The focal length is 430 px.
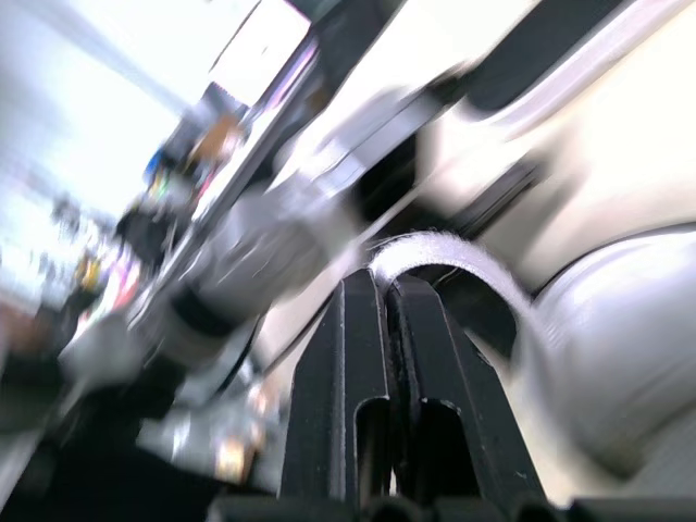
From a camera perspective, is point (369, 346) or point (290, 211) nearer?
point (369, 346)

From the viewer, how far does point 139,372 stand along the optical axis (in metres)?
0.29

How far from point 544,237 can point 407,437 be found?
186mm

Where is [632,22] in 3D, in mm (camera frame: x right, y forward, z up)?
(173, 256, 147)

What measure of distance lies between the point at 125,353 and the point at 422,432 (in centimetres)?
27.4

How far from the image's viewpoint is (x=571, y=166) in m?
0.23

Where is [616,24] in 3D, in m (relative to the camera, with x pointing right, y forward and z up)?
(0.169, 0.265, 0.151)

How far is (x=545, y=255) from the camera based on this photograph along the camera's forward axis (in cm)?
21.4

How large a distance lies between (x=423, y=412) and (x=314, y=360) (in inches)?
0.72

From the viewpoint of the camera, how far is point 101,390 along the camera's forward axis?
29.1 centimetres

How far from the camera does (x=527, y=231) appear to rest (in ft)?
0.75

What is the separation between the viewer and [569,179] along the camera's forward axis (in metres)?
0.23

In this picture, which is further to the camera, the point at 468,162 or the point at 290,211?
the point at 468,162

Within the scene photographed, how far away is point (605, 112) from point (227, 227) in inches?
8.55

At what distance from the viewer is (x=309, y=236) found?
21.3 centimetres

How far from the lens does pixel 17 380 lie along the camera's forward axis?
26.9 centimetres

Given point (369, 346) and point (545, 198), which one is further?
point (545, 198)

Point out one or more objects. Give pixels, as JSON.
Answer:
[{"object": "strap", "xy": [436, 248]}]
